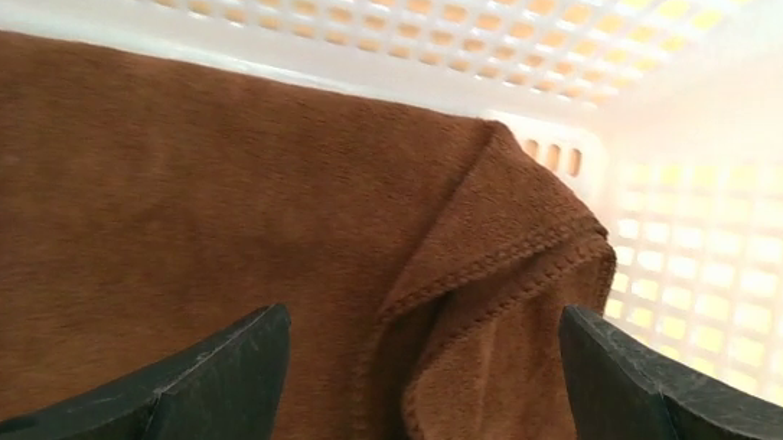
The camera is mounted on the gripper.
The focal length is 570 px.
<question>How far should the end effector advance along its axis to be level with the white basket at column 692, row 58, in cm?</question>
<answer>Around 6.6 centimeters to go.</answer>
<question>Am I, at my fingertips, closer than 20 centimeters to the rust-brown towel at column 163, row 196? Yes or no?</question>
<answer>Yes</answer>
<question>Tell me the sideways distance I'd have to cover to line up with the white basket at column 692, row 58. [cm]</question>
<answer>Maybe 7.9 centimeters to the right.</answer>
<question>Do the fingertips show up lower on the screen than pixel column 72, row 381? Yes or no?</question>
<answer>No.</answer>
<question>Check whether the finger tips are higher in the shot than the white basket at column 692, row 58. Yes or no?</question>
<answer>No.</answer>
